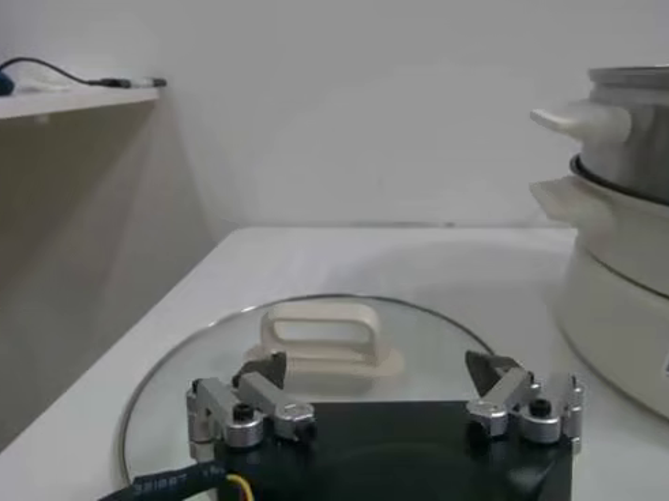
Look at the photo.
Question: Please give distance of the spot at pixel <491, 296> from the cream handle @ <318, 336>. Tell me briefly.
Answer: 0.210 m

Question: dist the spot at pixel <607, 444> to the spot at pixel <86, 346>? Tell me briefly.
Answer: Estimated: 0.868 m.

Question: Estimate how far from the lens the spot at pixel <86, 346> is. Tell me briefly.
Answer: Close to 0.857 m.

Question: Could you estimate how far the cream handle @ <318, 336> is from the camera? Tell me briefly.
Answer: Somewhere near 0.349 m.

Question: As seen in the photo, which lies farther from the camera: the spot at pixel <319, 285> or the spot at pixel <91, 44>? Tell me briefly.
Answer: Probably the spot at pixel <91, 44>.

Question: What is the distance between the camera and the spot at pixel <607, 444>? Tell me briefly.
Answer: Close to 0.275 m.

